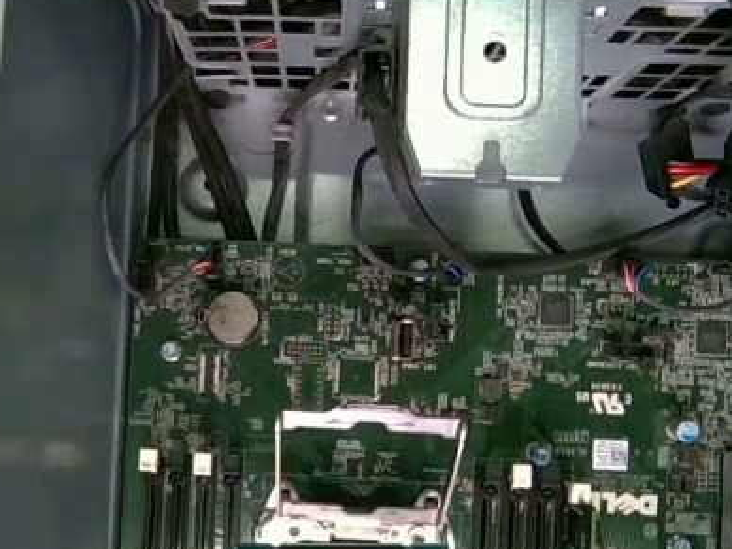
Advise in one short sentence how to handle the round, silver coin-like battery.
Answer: Release it gently from its holder without prying hard against the board.
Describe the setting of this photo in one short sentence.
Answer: It shows the inside of an open computer case with a green circuit board.
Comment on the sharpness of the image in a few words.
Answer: Slightly soft and grainy.
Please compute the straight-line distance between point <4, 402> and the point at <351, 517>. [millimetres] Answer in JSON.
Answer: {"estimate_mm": 141}
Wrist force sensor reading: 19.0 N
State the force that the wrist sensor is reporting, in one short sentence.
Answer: The wrist sensor is reporting a force of 19.0 N.
